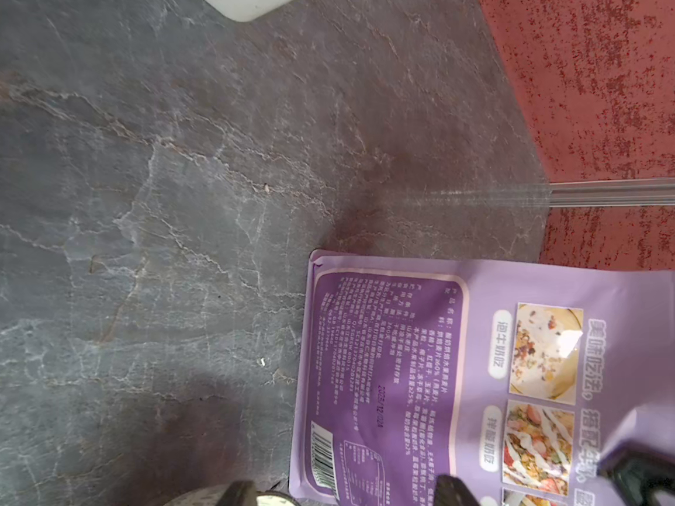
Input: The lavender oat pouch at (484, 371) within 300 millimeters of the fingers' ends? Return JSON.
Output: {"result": true}
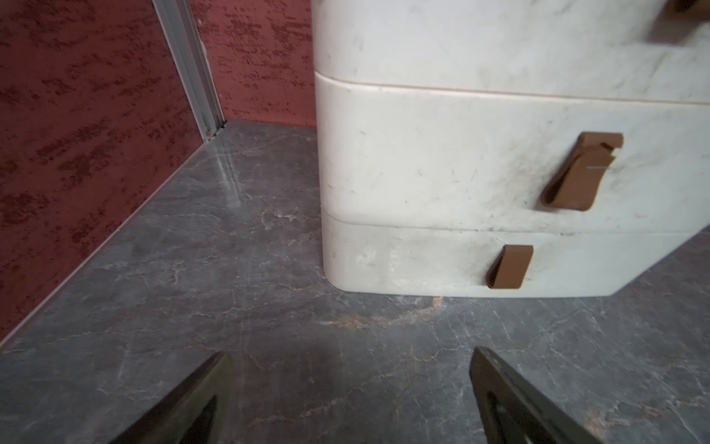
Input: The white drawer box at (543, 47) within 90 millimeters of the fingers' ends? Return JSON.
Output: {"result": false}
